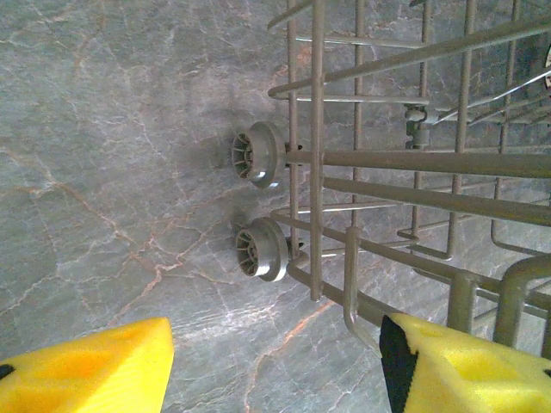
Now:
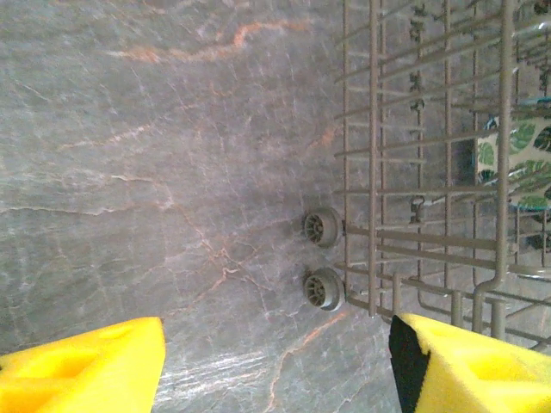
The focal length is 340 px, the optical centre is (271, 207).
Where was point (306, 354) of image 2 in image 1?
[290, 352]
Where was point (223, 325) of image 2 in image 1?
hidden
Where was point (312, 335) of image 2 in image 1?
[296, 330]
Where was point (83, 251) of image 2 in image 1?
out of view
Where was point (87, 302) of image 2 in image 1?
out of view
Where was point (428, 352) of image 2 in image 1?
on the gripper
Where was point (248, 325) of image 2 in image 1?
[203, 333]
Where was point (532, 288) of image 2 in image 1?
out of view
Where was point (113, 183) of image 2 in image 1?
out of view
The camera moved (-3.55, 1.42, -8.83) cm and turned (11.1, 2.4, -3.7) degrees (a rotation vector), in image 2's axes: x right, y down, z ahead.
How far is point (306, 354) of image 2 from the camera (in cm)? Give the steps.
In image 1: (290, 352)
Lens distortion: small
Without the rotation = (290, 352) rotated by (-11.1, -2.4, 3.7) degrees = (264, 438)
Shift in y = 438 - 354 = 84 px
Pixels from centre = 438 - 207 = 231 px
Depth = (focal length × move down - pixels from centre × move ahead) / shift = (340 × 1.42 - 231 × (-8.83)) / 84 = (482.8 - (-2039.73)) / 84 = 2522.53 / 84 = 30.0 cm
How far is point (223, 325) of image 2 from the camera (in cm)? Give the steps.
In image 1: hidden, so can't triangulate
Estimated depth ≈ 25.6 cm
